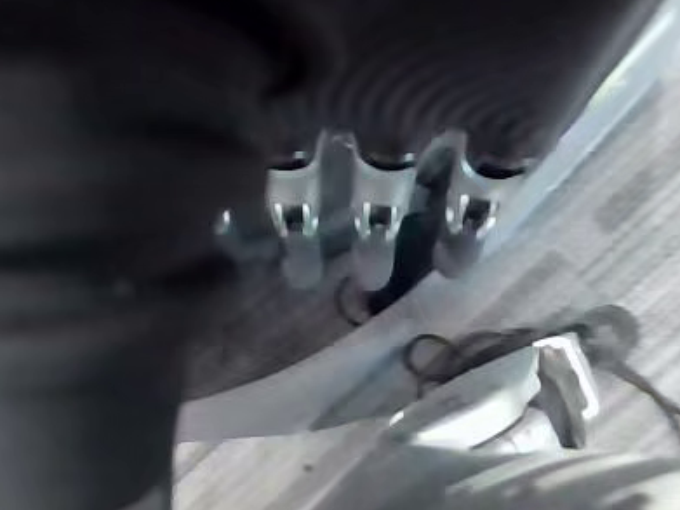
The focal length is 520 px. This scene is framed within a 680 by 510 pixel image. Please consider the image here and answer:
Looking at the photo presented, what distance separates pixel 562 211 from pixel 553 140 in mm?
469

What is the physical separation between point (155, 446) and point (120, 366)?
23 millimetres

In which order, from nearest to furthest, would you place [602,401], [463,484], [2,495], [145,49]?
[145,49]
[2,495]
[463,484]
[602,401]

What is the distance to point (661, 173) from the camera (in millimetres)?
519

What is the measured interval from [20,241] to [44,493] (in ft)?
0.132

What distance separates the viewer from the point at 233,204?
0.066 metres

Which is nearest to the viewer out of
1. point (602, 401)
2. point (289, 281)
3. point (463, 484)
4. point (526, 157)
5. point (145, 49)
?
point (145, 49)

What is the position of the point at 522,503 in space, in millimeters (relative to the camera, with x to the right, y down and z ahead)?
(50, 68, 132)

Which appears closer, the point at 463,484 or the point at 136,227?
the point at 136,227

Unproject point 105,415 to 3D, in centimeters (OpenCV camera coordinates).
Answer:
(-3.0, 2.0, 6.7)

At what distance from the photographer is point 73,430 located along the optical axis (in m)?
0.066

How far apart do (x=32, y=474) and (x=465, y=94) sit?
75 millimetres

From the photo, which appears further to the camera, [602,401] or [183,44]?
[602,401]

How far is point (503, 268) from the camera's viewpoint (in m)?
0.549

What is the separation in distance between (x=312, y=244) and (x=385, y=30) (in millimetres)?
92

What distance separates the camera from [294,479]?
22.93 inches

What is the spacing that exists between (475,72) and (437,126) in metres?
0.011

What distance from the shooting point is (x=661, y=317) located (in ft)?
1.618

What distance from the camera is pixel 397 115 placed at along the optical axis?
2.80 inches

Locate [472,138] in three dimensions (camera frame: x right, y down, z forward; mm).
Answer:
(21, -18, 85)

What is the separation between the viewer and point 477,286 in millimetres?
554

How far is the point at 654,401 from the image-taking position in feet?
1.575

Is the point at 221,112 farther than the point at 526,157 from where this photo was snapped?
No
